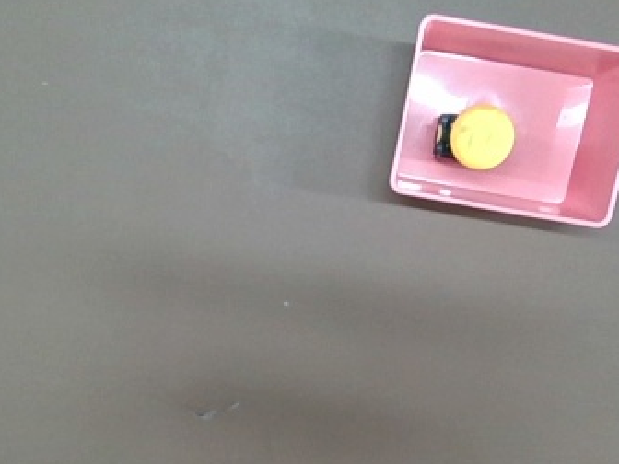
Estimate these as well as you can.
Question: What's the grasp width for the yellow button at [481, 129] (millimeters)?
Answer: 39 millimetres

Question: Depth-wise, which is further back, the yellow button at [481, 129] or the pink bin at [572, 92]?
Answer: the pink bin

